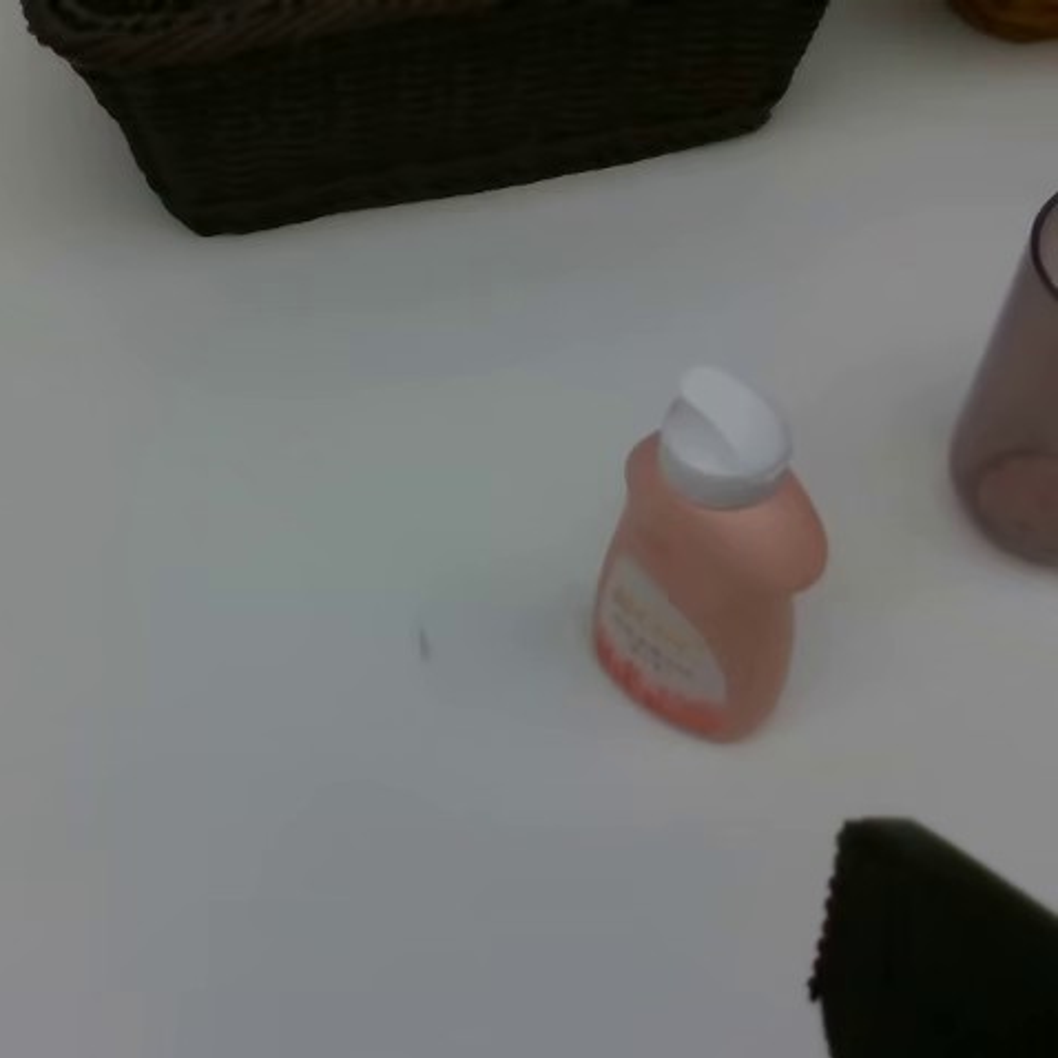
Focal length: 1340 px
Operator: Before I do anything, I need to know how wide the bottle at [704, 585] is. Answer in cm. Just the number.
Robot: 4.6
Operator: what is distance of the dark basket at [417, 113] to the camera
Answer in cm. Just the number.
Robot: 46.0
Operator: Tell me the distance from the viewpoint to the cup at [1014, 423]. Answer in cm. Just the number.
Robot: 36.3
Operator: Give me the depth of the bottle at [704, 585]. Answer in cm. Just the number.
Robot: 31.8
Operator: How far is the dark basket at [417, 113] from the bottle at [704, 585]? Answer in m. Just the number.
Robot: 0.220
